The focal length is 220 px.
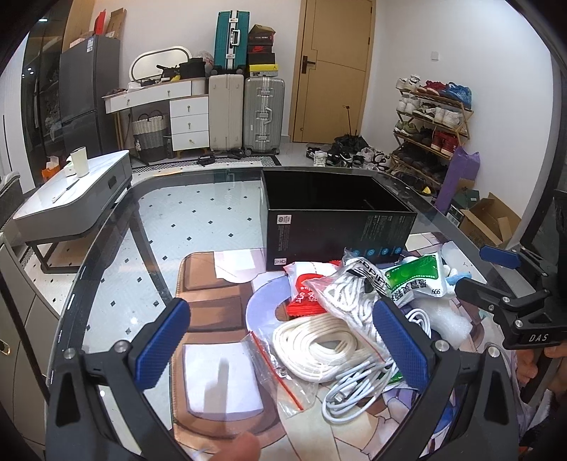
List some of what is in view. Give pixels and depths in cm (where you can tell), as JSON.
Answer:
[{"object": "red packet", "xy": [305, 301], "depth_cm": 18.5}, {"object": "coiled white rope", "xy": [312, 346]}, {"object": "glass table", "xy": [106, 270]}]

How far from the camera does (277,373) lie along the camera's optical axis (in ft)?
0.455

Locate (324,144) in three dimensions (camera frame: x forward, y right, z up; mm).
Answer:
(2460, 516, 1116)

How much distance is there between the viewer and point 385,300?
3.89 inches

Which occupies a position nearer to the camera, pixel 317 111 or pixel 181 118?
pixel 181 118

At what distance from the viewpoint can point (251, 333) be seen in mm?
168

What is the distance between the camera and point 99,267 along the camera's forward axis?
0.755ft

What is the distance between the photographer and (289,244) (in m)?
0.221

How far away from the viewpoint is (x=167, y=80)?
131.0 centimetres

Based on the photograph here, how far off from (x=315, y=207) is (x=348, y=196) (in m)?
0.057

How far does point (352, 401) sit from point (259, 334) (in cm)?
9.4

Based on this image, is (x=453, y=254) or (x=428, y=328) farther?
(x=453, y=254)

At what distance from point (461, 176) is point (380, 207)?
1325 millimetres

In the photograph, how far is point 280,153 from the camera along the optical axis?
197.4 centimetres

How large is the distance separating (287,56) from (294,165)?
4.238ft

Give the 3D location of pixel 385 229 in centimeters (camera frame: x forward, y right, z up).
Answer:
(23.2, 11.9, 0.7)

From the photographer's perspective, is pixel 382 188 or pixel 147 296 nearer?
pixel 147 296

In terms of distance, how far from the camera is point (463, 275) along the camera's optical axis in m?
0.163
